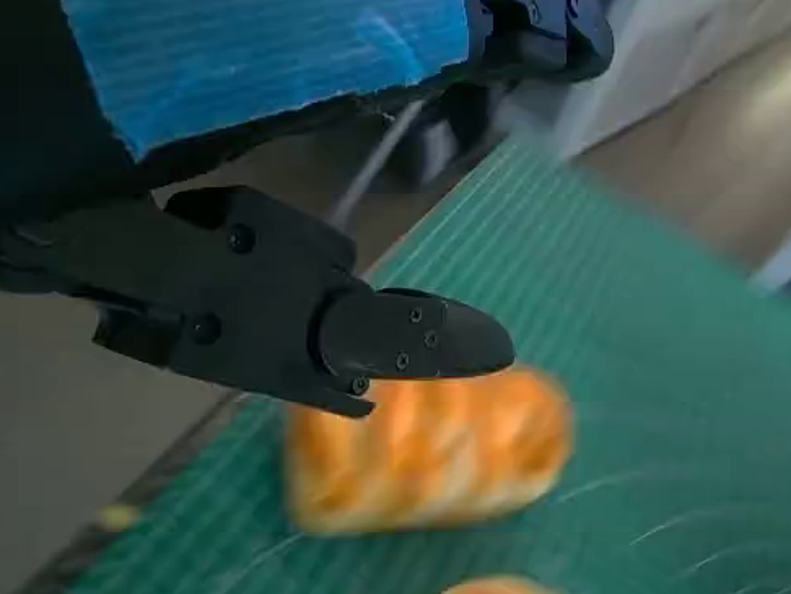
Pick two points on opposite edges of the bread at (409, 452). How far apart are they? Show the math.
Actual size: about 10.6 cm
Opposite edges: (286, 466), (569, 436)
Apparent size = sqrt((569 - 286)^2 + (466 - 436)^2) = 285 px
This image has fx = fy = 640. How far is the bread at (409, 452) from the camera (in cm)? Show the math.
Depth = focal length * actual size / apparent size = 640 * 10.6 / 285 = 23.8 cm
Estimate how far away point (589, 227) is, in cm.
41.6
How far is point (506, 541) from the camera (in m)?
0.259
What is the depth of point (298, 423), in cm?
22.2
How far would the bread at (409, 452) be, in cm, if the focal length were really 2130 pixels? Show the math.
Depth = focal length * actual size / apparent size = 2130 * 10.6 / 285 = 79.2 cm
